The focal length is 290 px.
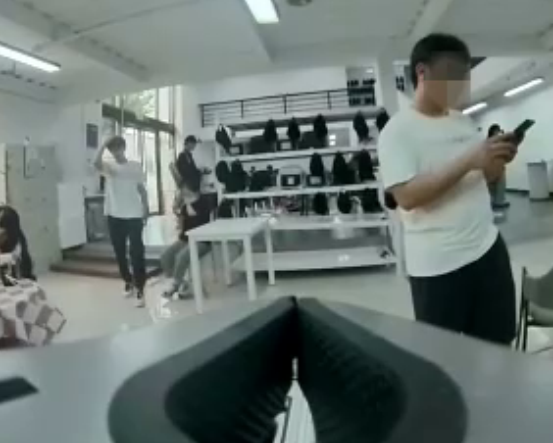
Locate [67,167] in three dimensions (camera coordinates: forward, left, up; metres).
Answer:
(4.405, 3.516, 0.744)

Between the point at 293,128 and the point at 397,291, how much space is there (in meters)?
2.091

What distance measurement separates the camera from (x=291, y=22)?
2.805 m

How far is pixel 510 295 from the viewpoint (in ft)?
3.287

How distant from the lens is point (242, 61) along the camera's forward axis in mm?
3646

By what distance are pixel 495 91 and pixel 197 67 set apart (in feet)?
17.633

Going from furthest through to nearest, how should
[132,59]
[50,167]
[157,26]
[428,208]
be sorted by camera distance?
1. [50,167]
2. [132,59]
3. [157,26]
4. [428,208]

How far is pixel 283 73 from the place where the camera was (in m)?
3.915

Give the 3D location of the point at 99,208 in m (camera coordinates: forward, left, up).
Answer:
(4.807, 3.068, 0.112)

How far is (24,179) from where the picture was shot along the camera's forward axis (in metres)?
3.585

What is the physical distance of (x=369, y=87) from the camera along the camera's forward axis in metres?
3.702

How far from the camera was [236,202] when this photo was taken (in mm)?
3627

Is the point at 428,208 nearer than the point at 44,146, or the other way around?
the point at 428,208

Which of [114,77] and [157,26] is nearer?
[157,26]

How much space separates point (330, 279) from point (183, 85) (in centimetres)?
331.1

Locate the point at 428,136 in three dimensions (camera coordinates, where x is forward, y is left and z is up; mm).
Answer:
(916, -530, 280)

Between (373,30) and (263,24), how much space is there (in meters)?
1.392

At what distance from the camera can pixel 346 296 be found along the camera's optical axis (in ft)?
9.806

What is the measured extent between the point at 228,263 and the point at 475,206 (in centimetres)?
296.7

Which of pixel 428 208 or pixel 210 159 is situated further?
pixel 210 159

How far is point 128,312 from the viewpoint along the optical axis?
9.515 ft

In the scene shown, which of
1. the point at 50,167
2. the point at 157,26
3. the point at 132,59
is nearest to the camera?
the point at 157,26

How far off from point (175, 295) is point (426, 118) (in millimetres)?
2960
